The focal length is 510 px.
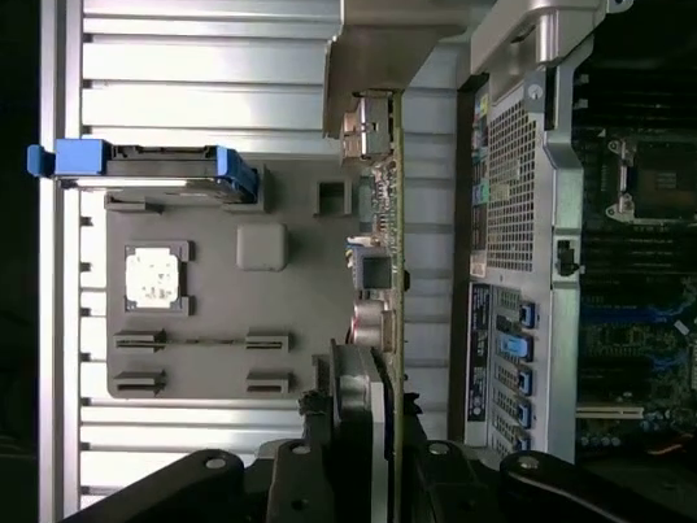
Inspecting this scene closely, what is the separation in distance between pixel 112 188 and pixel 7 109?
123.7 centimetres

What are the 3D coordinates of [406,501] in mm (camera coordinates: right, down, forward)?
(13, 55, 118)

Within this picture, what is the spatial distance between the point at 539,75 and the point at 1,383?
1.45 metres

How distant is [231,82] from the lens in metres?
0.44

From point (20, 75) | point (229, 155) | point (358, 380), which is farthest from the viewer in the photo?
point (20, 75)

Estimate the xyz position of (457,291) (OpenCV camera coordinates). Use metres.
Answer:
(0.093, 0.025, 0.440)

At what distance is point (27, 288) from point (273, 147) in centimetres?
111.3

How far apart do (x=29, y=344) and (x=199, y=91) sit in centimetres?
112.4

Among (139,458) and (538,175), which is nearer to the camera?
(538,175)

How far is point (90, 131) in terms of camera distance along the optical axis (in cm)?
44.3

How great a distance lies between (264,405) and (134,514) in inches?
15.04

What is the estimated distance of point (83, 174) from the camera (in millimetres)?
283

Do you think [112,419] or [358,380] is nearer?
[358,380]

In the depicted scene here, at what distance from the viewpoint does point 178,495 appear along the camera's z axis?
8.8 cm

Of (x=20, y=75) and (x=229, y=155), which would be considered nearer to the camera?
(x=229, y=155)

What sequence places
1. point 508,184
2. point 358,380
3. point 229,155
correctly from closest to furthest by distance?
1. point 358,380
2. point 229,155
3. point 508,184

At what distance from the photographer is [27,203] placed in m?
1.25

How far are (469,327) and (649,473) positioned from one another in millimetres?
183

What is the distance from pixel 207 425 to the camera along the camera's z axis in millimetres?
450

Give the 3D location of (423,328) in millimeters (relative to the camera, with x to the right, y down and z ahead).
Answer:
(66, 60, 456)

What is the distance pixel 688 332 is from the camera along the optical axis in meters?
0.45

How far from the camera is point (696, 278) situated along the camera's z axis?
446 mm

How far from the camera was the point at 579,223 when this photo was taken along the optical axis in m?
0.29
